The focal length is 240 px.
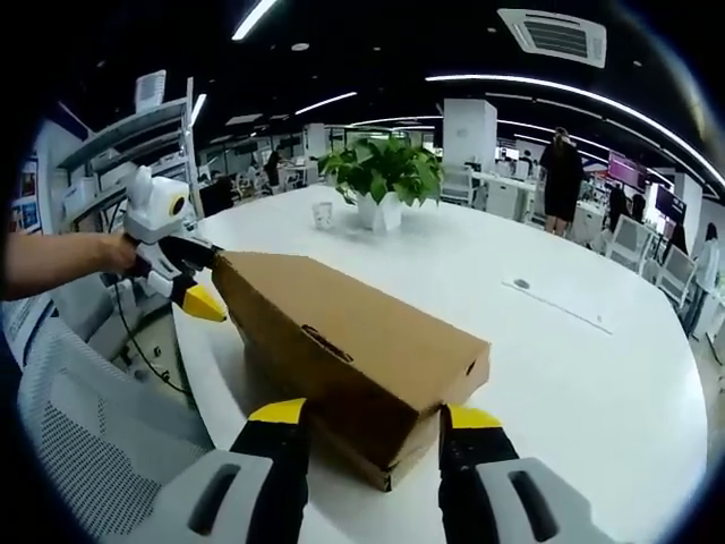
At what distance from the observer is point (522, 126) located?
4245mm

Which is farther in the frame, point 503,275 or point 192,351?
point 503,275

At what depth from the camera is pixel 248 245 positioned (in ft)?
2.292

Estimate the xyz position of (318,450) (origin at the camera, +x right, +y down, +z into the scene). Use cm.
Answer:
(-5.6, 16.5, 20.5)

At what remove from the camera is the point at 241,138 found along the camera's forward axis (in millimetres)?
4777

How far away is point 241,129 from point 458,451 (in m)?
7.272

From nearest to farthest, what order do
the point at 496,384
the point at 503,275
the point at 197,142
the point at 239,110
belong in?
the point at 496,384 → the point at 503,275 → the point at 239,110 → the point at 197,142

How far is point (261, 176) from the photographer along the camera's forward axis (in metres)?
4.651

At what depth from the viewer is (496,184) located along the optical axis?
2522 millimetres

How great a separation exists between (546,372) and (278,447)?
0.355m

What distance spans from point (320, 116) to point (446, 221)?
6.505 metres

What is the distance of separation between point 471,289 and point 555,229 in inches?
99.86

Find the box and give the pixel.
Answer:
(341,329)

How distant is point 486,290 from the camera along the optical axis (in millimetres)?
447

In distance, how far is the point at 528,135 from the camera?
4374 mm

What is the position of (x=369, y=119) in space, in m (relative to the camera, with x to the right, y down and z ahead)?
(-0.077, -4.680, 5.291)

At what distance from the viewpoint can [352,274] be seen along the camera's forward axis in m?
0.506

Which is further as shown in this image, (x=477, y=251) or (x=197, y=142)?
(x=197, y=142)
